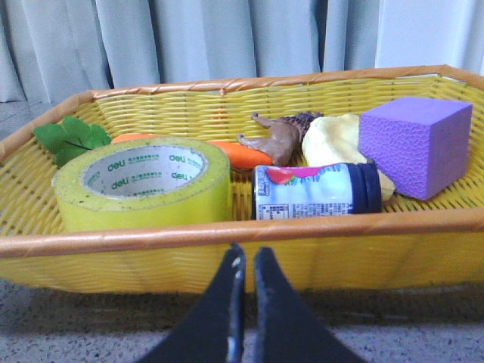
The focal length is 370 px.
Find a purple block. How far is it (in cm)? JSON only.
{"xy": [414, 136], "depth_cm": 27.1}
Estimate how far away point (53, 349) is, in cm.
19.5
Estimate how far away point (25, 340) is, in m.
0.200
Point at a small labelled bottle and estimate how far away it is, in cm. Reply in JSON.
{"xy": [343, 188], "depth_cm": 23.4}
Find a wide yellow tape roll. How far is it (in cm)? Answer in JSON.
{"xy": [155, 181], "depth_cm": 29.9}
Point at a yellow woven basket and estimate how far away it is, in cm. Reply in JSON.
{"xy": [417, 243], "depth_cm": 16.6}
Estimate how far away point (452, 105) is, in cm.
28.9
